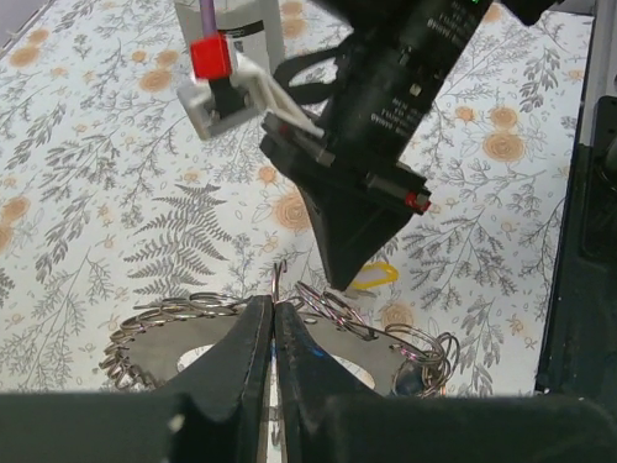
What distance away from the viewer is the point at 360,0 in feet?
0.801

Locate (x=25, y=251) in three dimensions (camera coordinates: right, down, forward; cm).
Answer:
(-28.5, 2.0, 46.7)

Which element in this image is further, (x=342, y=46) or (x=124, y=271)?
(x=124, y=271)

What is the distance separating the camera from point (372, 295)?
16.75 inches

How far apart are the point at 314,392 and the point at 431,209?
1.354 feet

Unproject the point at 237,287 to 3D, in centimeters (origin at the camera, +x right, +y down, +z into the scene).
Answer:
(-6.5, 5.1, 43.6)

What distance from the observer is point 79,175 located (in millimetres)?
514

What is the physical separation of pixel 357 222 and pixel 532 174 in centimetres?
25.4

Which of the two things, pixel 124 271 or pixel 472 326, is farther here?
pixel 124 271

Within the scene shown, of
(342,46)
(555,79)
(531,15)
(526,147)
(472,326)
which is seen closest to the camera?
(531,15)

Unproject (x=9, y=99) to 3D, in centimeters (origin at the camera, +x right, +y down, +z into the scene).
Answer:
(-37.5, -16.6, 58.6)

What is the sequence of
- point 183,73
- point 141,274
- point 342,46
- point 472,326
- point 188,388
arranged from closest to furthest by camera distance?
point 188,388, point 342,46, point 472,326, point 141,274, point 183,73

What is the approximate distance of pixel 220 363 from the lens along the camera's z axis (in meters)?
0.090

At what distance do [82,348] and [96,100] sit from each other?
0.314 metres

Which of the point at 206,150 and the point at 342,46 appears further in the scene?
the point at 206,150

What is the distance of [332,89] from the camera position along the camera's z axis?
29.3cm

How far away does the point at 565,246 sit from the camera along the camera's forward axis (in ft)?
1.452

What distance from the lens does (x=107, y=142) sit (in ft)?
1.764

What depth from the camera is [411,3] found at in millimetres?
262

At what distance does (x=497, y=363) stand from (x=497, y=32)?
0.407 metres

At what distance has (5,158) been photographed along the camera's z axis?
0.533 meters

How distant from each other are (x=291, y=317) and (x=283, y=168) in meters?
0.174

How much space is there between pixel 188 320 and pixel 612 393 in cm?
35.9
